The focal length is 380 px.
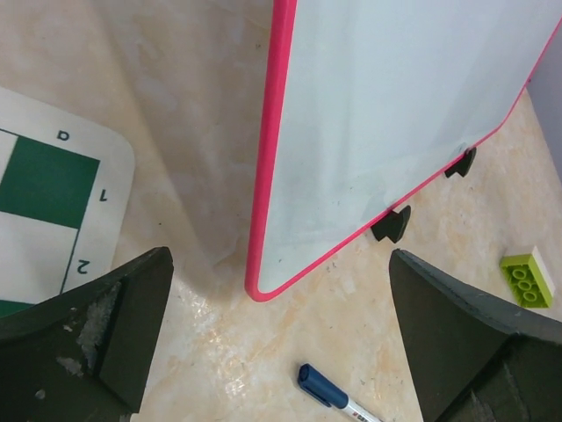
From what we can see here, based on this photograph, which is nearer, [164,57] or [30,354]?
[30,354]

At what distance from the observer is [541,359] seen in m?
0.063

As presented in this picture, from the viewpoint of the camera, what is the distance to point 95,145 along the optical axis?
19.6cm

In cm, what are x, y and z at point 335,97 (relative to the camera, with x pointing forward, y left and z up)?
(16.0, -2.3, 4.8)

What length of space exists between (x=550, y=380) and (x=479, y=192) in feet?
1.443

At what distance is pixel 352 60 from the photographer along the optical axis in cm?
15.5

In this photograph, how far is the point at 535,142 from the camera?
1.999ft

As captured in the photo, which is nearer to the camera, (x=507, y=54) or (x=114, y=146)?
(x=114, y=146)

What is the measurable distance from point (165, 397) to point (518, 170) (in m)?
0.555

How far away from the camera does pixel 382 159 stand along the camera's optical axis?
9.30 inches

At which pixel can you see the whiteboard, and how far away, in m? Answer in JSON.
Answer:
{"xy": [391, 105], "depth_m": 0.205}

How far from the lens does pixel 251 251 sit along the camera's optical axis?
0.601 ft

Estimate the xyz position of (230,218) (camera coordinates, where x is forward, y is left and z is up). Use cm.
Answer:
(23.9, 3.2, -0.5)

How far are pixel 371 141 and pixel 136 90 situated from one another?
13.7 centimetres

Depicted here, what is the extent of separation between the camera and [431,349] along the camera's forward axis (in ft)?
0.346

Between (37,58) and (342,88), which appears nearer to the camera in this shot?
(342,88)

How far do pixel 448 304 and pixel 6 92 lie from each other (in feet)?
0.676

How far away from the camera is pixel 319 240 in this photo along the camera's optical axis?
0.756ft
